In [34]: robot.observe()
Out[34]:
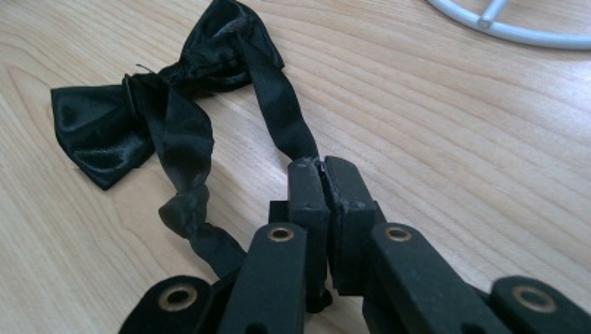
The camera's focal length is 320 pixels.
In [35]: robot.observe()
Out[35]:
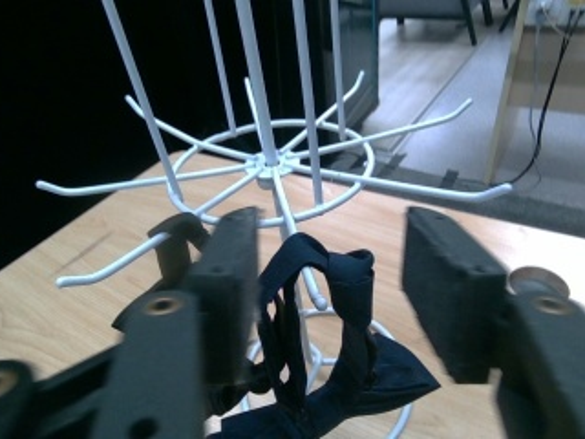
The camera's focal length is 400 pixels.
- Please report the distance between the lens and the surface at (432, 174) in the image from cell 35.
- Seen from the camera, the surface at (432, 174) in the image from cell 35 lies at a depth of 1.648 m.
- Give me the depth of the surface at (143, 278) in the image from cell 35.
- The camera sees the surface at (143, 278) in the image from cell 35 at a depth of 0.438 m.
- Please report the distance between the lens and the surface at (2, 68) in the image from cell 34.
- The distance from the camera to the surface at (2, 68) in the image from cell 34 is 0.178 m.
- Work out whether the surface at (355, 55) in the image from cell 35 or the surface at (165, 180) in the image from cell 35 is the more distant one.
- Between the surface at (165, 180) in the image from cell 35 and the surface at (355, 55) in the image from cell 35, the one that lies farther from the camera is the surface at (355, 55) in the image from cell 35.
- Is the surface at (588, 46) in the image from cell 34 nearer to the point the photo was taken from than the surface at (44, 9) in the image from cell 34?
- Yes
